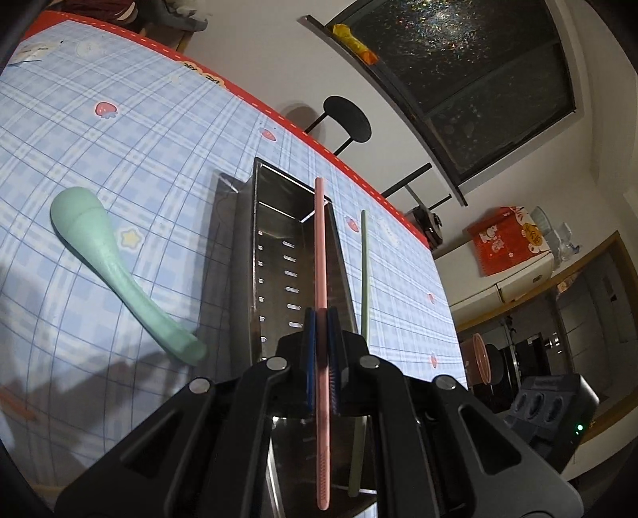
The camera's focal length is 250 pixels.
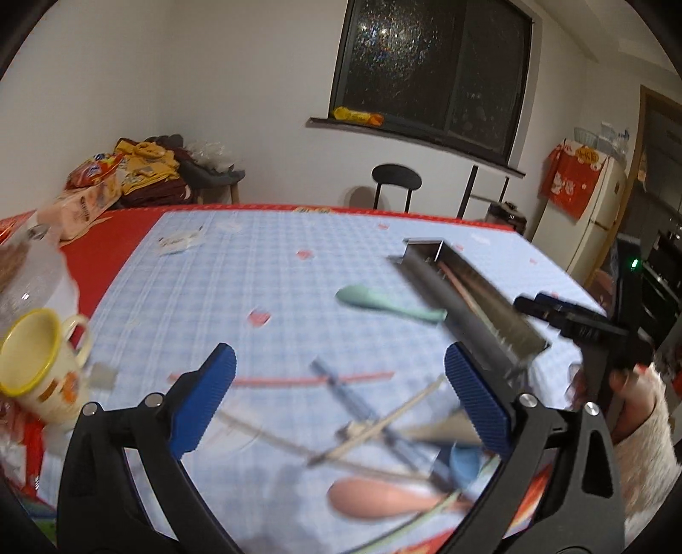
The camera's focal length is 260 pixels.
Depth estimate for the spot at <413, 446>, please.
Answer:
Approximately 0.192m.
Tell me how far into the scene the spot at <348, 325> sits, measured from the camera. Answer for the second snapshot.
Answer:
Approximately 0.311m.
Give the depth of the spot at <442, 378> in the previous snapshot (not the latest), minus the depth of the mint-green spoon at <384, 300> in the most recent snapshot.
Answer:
-0.276m.
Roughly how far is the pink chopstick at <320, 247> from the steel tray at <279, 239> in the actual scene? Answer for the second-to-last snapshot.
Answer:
Approximately 0.106m.
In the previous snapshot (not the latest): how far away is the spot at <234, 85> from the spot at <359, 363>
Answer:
Approximately 0.425m.
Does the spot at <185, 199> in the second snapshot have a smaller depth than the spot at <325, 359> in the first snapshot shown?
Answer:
No.
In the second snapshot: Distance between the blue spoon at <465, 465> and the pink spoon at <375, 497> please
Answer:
Approximately 0.085m.
